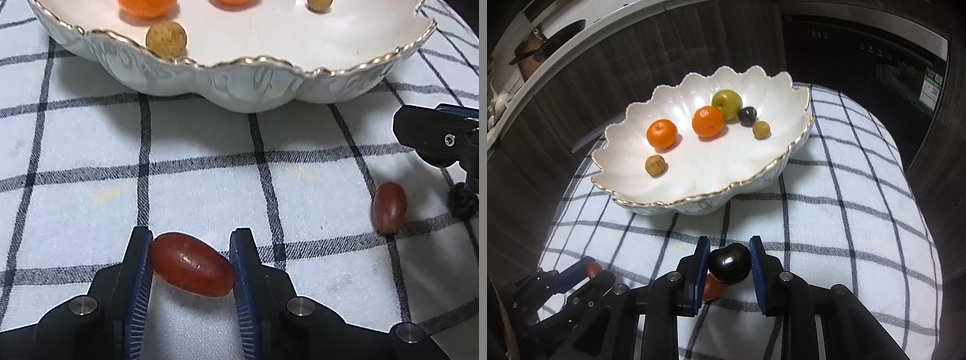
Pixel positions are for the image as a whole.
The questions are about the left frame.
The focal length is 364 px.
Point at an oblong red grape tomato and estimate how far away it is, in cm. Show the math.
Location: (193, 272)
Edges: (179, 289), (204, 242)
Span in pixels = sqrt((204 - 179)**2 + (289 - 242)**2) = 53 px
Physical span ~ 1.7 cm
Depth = focal length * physical span / span in pixels = 364 * 1.7 / 53 = 11.7 cm
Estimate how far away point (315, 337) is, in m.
0.064
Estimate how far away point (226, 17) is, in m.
0.262
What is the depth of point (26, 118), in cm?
20.0
